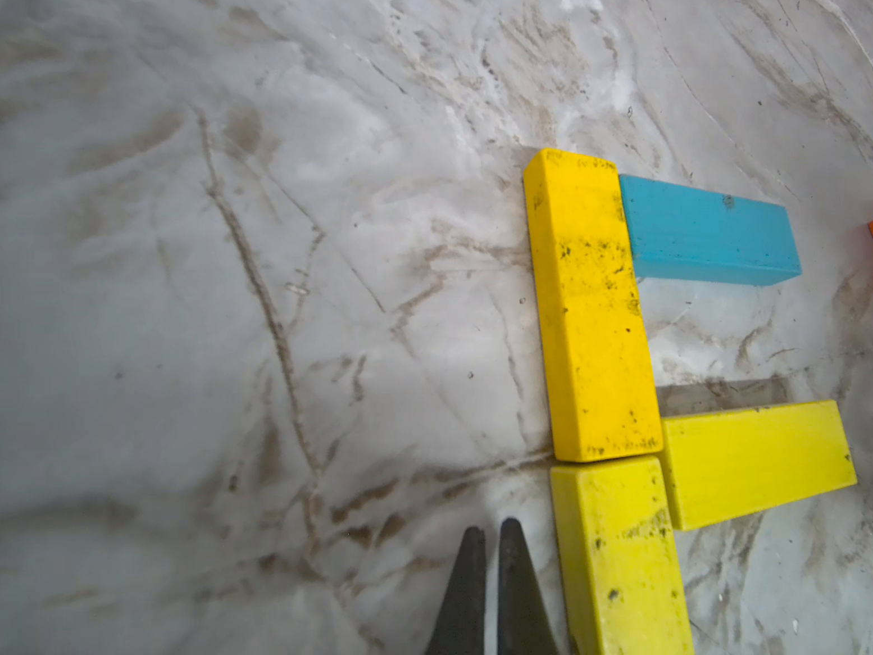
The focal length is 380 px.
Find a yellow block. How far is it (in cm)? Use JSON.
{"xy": [614, 532], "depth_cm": 9.8}
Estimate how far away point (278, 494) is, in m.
0.09
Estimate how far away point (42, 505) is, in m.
0.07
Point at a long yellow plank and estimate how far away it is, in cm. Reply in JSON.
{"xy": [745, 462], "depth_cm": 12.1}
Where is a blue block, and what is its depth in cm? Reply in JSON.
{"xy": [700, 235], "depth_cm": 13.7}
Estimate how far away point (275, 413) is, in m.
0.09
